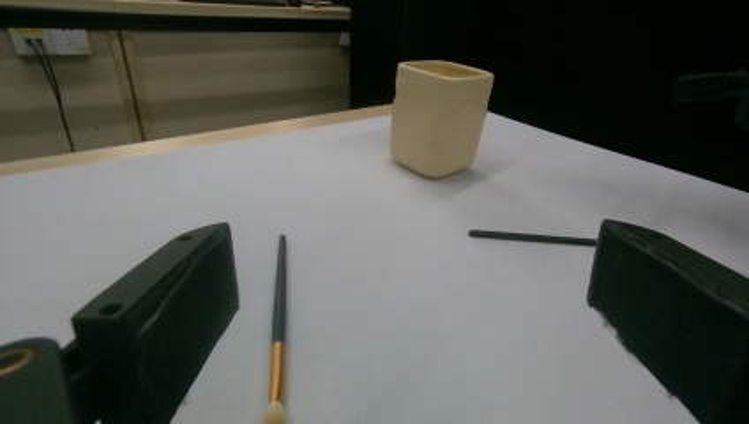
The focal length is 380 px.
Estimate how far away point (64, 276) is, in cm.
24.4
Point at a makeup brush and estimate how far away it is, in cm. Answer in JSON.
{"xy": [276, 377], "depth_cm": 18.8}
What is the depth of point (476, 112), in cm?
40.1
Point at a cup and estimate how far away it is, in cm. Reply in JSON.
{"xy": [444, 89], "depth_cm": 36.8}
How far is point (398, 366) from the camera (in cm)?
21.0
